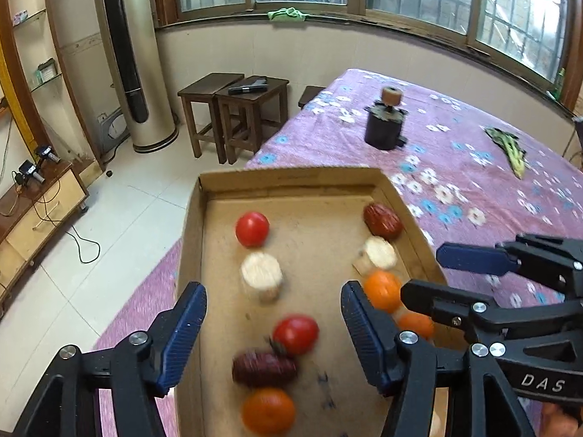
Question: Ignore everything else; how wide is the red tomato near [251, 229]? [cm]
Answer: Looks like 3cm.

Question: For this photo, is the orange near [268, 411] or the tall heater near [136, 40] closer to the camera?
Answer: The orange sits closer.

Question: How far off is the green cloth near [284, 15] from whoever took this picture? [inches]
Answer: I'd estimate 42in.

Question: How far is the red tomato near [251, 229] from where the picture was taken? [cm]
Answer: It's about 22cm away.

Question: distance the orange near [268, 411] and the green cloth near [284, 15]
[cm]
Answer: ~149cm

